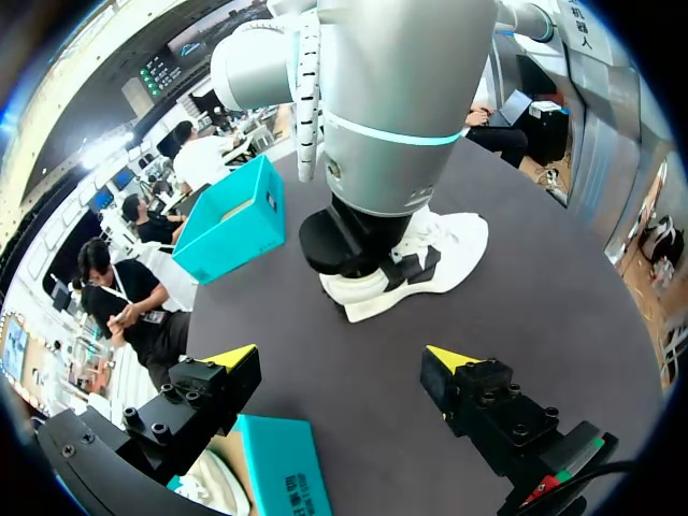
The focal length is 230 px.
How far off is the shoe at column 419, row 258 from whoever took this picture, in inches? 11.7 inches
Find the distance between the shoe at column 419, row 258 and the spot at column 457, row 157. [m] 0.438 meters
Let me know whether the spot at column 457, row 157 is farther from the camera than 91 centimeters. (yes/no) no
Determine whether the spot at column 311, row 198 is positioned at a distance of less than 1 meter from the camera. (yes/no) yes
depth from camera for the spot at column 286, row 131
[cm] 247.1 centimeters
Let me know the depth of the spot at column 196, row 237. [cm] 62.5 centimeters
